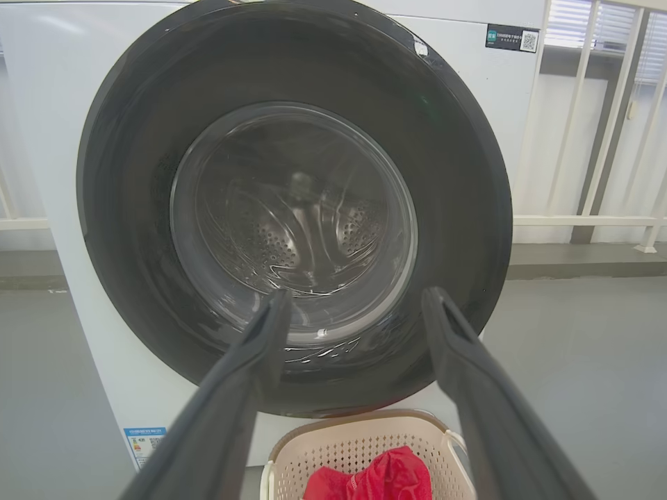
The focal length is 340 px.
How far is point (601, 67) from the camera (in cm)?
127.8
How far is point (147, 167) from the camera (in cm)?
36.1
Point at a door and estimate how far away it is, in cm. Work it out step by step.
Pixel: (119, 209)
Endpoints: (78, 209), (511, 209)
Apparent span = 511 - 78 = 433 px
Actual span ≈ 44.6 cm
Distance = focal length × actual span / apparent span = 340 × 44.6 / 433 = 35.0 cm
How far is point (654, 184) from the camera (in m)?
1.442
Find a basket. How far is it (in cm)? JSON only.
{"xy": [356, 435], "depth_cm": 53.8}
